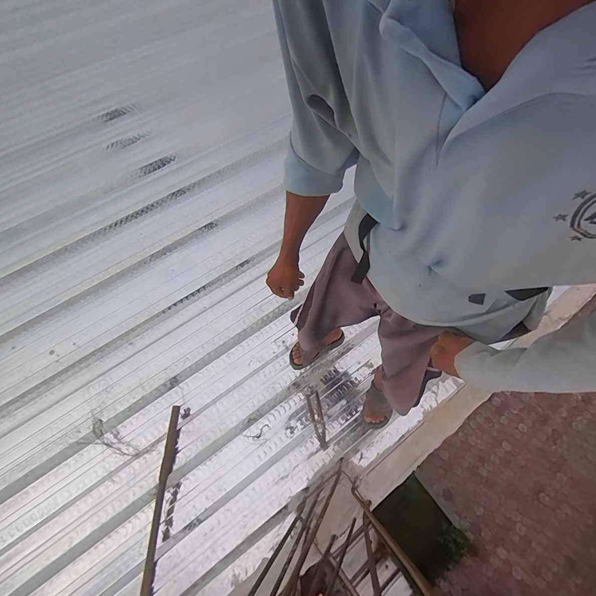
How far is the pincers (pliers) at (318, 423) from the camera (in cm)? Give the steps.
Endpoints: (311, 388), (324, 450)
Physical span ≈ 26.5 cm
Span in the image = √((324 − 311)² + (450 − 388)²) = 63 px
Focal length ≈ 300 px
Depth = focal length × physical span ÷ span in the image = 300 × 26.5 ÷ 63 = 126.2 cm
